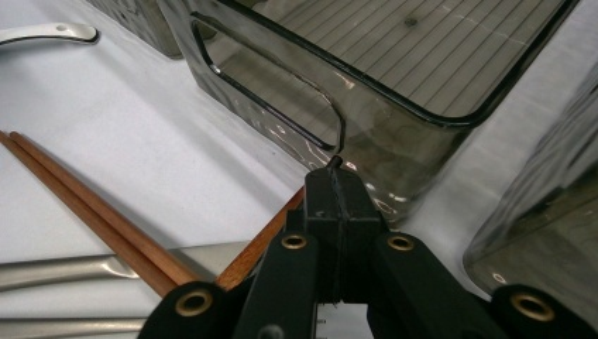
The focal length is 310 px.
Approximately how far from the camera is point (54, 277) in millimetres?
133

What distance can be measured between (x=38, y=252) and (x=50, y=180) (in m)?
0.04

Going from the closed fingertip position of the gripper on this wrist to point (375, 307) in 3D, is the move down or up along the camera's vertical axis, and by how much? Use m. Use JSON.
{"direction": "down", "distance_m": 0.024}

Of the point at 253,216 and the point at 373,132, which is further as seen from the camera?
the point at 253,216

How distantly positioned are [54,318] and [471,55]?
0.830 feet

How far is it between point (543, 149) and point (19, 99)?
301mm

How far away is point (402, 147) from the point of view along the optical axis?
3.55 inches

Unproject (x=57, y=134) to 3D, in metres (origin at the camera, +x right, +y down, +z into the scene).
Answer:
(-0.145, -0.021, 0.182)

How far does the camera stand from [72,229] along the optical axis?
150 mm

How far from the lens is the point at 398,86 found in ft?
0.59

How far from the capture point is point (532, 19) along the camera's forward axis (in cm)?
19.8

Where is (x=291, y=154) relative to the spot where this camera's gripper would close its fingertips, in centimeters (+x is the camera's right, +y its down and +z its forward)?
(-1.3, -1.4, 4.4)

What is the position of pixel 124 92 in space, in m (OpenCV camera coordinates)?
(-0.111, -0.049, 0.195)

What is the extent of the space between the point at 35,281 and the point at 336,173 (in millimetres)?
140

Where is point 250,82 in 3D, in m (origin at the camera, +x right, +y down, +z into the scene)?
(-0.029, -0.053, 0.186)

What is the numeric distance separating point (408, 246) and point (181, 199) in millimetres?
119

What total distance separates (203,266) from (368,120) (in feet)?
0.30

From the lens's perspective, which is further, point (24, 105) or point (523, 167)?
point (24, 105)

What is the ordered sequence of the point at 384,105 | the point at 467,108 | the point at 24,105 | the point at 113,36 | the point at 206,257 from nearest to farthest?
the point at 384,105, the point at 206,257, the point at 467,108, the point at 24,105, the point at 113,36

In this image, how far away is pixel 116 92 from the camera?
0.642ft

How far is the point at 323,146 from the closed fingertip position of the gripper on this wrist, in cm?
1.9

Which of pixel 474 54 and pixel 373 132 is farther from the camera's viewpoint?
pixel 474 54

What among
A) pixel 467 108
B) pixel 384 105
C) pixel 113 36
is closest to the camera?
pixel 384 105

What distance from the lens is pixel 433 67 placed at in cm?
18.4

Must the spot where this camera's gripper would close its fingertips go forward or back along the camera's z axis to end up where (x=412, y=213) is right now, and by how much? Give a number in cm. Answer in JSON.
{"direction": "forward", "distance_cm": 2.4}

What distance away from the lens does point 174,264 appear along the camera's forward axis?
120 mm

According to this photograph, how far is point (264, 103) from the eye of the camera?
139 mm
